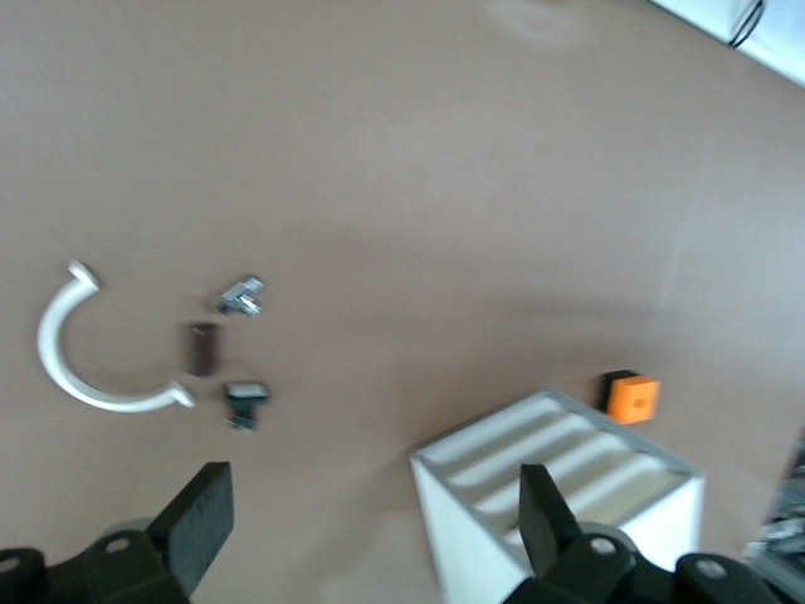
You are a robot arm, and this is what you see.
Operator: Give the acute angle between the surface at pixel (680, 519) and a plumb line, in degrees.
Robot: 89
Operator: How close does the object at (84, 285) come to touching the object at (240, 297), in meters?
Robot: 0.092
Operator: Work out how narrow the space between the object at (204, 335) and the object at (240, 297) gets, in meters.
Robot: 0.016
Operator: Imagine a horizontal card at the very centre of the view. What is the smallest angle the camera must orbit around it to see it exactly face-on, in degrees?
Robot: 29
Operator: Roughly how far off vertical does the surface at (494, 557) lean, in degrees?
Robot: 2
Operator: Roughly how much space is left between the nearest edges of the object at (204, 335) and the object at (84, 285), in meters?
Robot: 0.018
